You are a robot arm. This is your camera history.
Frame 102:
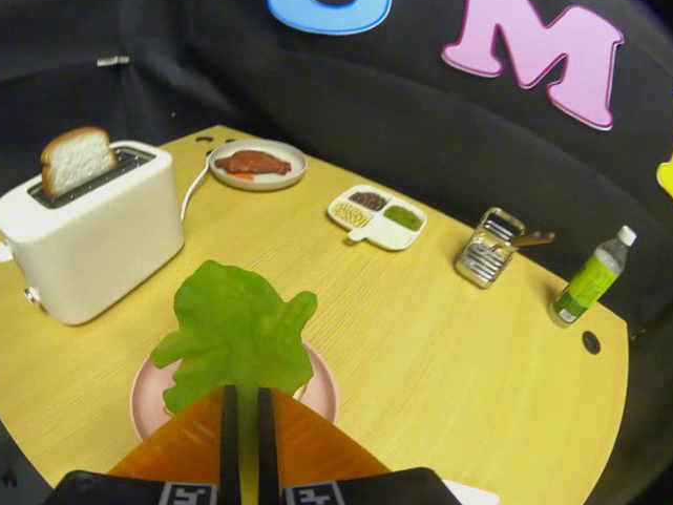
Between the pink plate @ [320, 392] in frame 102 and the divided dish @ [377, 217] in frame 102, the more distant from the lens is the divided dish.
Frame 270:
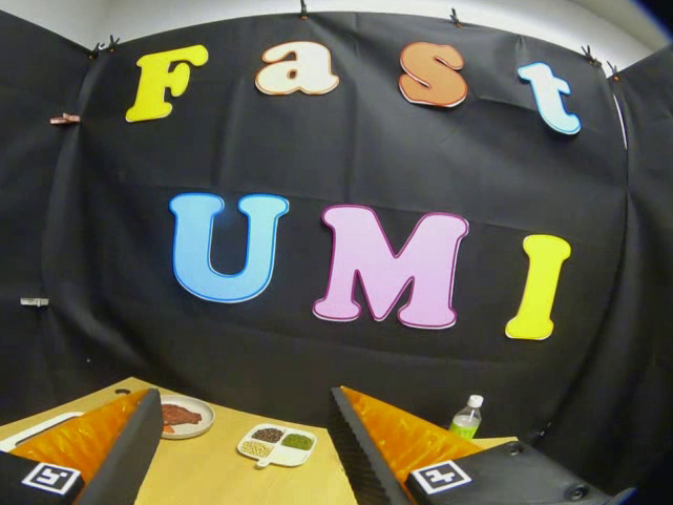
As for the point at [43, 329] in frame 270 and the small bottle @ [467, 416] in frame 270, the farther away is the point at [43, 329] in frame 270.
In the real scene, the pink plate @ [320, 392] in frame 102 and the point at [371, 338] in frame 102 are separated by 11.0 cm, point to point.
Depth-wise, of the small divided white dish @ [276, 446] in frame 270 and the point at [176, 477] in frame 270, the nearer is the point at [176, 477] in frame 270.
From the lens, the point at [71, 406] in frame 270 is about 56.3 cm away.
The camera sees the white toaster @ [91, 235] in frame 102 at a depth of 26.6 cm.
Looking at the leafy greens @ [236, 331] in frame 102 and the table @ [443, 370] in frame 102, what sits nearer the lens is the leafy greens.
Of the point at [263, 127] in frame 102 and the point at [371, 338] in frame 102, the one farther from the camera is the point at [263, 127] in frame 102.
